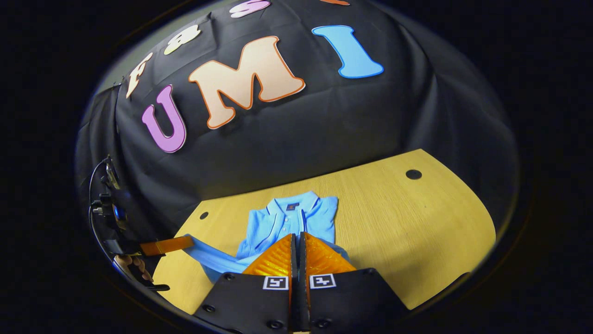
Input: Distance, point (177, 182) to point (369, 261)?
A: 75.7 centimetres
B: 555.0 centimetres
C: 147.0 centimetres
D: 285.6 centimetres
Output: A
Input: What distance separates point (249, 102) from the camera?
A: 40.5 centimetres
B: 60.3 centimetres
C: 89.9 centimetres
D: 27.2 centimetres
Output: A
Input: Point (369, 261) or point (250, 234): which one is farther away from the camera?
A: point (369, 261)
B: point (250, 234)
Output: B
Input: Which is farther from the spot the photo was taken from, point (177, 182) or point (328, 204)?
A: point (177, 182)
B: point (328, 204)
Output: A
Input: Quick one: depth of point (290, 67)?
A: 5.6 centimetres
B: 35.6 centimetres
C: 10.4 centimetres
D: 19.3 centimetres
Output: B
